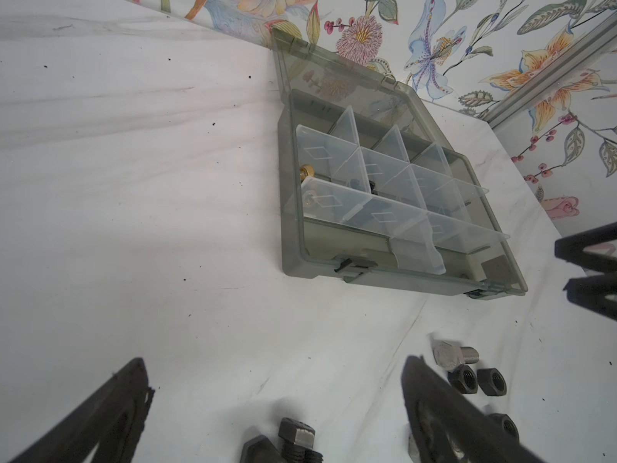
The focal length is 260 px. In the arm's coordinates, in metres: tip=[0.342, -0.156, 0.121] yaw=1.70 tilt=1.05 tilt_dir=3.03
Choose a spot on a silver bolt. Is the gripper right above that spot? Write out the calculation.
Silver bolt: at (450, 355)
Going straight down, the gripper lands at: (217, 380)
Gap right in the image ≈ 0.218 m
Gap up in the image ≈ 0.020 m
Image right, in the arm's axes = (cos(yaw), sin(yaw)) = (cos(1.70), sin(1.70)) = (-0.129, 0.992)
Image up, in the arm's axes = (-sin(yaw), cos(yaw)) = (-0.992, -0.129)
Move = gap right × image right + gap up × image up = 0.218 × (-0.129, 0.992) + 0.020 × (-0.992, -0.129) = (-0.048, 0.214) m
Goal = tip + move = (0.342, -0.156) + (-0.048, 0.214) = (0.294, 0.058) m
Length of the move = √((-0.048)² + 0.214²) = 0.219 m
Lined up (within 0.02 m)? 0.219 ≥ 0.02, so no
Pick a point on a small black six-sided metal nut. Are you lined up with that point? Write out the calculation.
Small black six-sided metal nut: at (492, 381)
Going straight down, the gripper lands at: (217, 380)
Gap right in the image ≈ 0.270 m
Gap up in the image ≈ -0.001 m
Image right, in the arm's axes = (cos(yaw), sin(yaw)) = (cos(1.70), sin(1.70)) = (-0.129, 0.992)
Image up, in the arm's axes = (-sin(yaw), cos(yaw)) = (-0.992, -0.129)
Move = gap right × image right + gap up × image up = 0.270 × (-0.129, 0.992) + (-0.001) × (-0.992, -0.129) = (-0.034, 0.268) m
Goal = tip + move = (0.342, -0.156) + (-0.034, 0.268) = (0.308, 0.112) m
Length of the move = √((-0.034)² + 0.268²) = 0.270 m
Lined up (within 0.02 m)? 0.270 ≥ 0.02, so no
